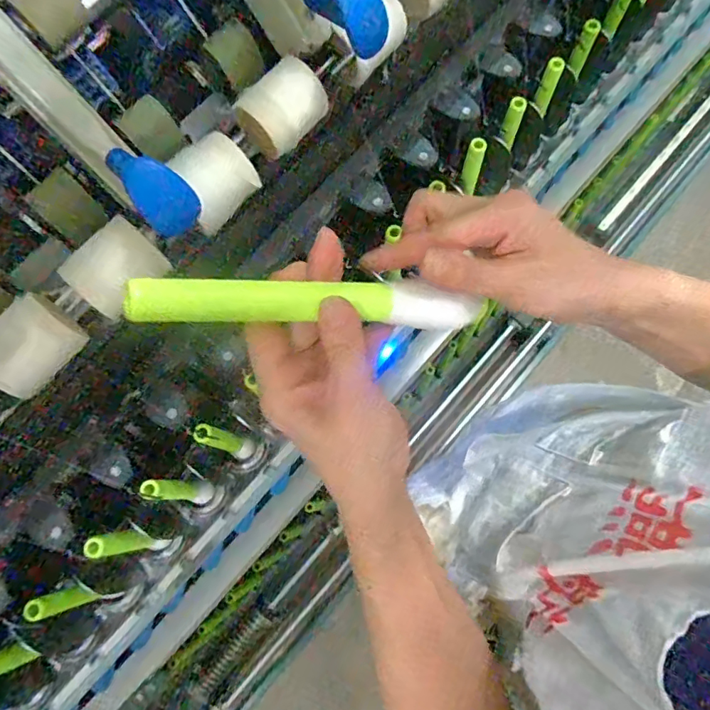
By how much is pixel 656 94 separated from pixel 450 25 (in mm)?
707

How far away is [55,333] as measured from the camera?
27.2cm

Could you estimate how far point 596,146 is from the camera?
100.8 centimetres

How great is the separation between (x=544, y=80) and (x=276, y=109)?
1.392 feet

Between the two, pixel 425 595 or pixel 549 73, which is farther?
pixel 549 73

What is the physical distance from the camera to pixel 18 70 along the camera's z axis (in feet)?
0.743

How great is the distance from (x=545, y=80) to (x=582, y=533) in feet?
1.664

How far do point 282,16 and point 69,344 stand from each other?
0.223 metres

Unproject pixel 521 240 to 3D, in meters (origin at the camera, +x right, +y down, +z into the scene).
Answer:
(0.088, -0.061, 0.267)

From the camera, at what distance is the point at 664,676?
0.211m

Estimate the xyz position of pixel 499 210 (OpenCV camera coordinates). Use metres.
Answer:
(0.077, -0.077, 0.270)

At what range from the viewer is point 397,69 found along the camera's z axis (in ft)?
1.653

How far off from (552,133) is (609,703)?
0.709 m

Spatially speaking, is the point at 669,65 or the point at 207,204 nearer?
the point at 207,204

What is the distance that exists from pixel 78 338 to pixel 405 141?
38.1 centimetres

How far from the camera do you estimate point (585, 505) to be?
0.350m

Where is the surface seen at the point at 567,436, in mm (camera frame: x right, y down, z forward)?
(178, 68, 425)

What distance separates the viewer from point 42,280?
1.001ft

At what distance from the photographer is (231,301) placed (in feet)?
0.776

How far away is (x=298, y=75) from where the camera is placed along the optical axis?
0.304 m

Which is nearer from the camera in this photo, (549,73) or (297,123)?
(297,123)

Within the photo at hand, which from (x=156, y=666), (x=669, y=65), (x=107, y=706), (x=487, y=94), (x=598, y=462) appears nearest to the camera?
(x=598, y=462)

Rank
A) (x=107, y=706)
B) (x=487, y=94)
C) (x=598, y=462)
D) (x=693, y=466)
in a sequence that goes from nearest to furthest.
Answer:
(x=693, y=466) < (x=598, y=462) < (x=487, y=94) < (x=107, y=706)
